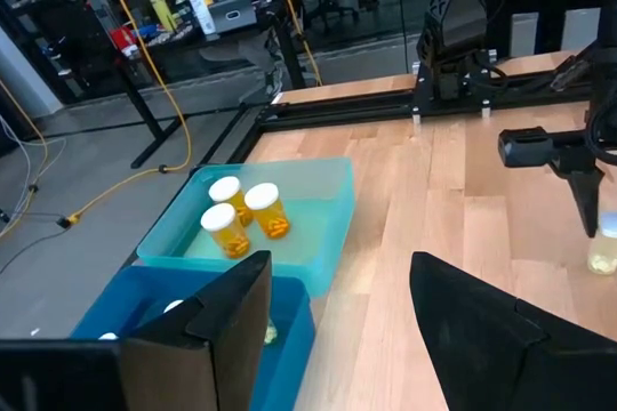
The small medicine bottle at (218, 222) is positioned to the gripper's left.
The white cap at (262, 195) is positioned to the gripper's left.
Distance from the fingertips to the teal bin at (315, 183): 428 millimeters.
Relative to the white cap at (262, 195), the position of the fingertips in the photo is lower.
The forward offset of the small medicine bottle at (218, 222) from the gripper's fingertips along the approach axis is 340 millimeters.
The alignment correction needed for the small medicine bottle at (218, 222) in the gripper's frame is 124 millimeters to the left and 120 millimeters down.
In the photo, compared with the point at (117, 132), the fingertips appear lower.
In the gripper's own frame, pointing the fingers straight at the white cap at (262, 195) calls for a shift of 71 millimeters to the left and 94 millimeters down.
